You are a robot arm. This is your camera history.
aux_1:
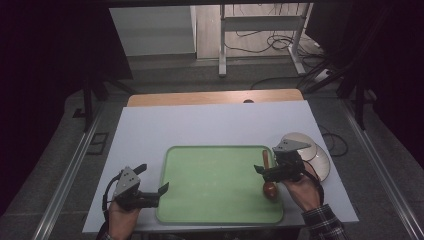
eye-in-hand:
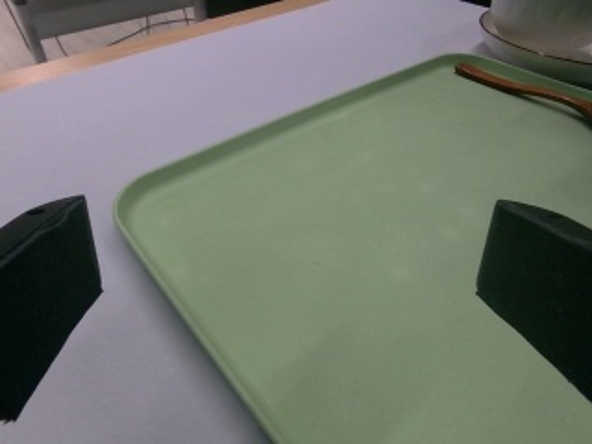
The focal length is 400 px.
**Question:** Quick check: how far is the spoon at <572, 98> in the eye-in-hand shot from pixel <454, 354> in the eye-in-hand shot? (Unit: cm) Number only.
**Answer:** 27.2

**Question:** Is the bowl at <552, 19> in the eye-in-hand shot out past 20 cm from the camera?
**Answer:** yep

